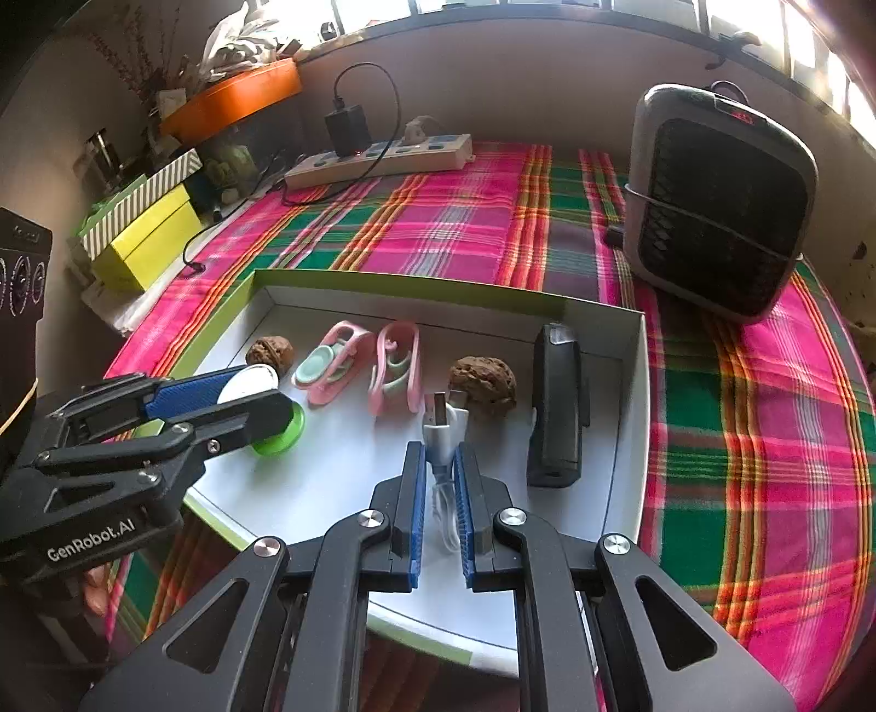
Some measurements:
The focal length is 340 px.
If the walnut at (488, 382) and the orange planter traded places, would the orange planter then be on the left or right of the walnut in the photo?
Options: left | right
Answer: right
In a depth map where nearer surfaces are rendered brighter, which of the orange planter or the walnut would appear darker?
Options: the walnut | the orange planter
Answer: the orange planter
Would pushing the orange planter to the right, as seen from the camera, move it toward the walnut?
Options: no | yes
Answer: yes
Ranking the objects by how close they appear to the image's bottom edge, closest first, does the orange planter rank above the walnut?
Options: yes | no
Answer: no
If the items were listed from top to bottom as they appear in the image, would the walnut come before the orange planter?
Options: yes | no
Answer: no
A robot ignoring depth compares the image sizes of the walnut and the orange planter. Would it underestimate or overestimate the true size of the orange planter relative to the walnut?
Options: overestimate | underestimate
Answer: underestimate
